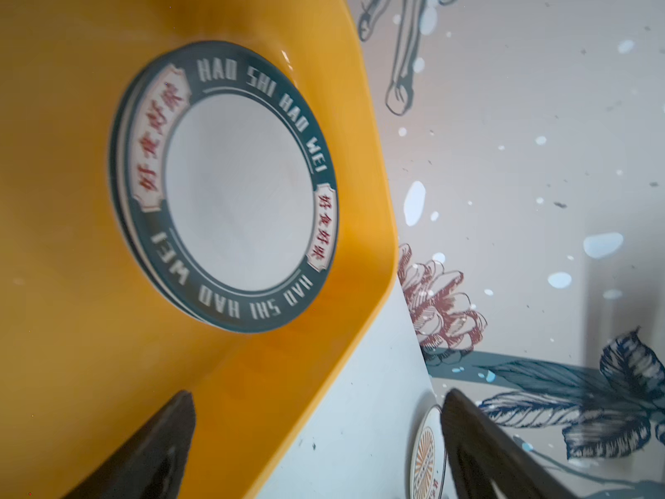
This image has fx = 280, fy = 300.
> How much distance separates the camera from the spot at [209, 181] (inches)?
About 6.8in.
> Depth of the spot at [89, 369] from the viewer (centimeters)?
Looks like 13.9cm.
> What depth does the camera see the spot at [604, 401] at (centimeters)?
Its depth is about 44.6cm.
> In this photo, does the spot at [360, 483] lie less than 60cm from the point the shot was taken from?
yes
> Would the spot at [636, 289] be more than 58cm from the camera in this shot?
no
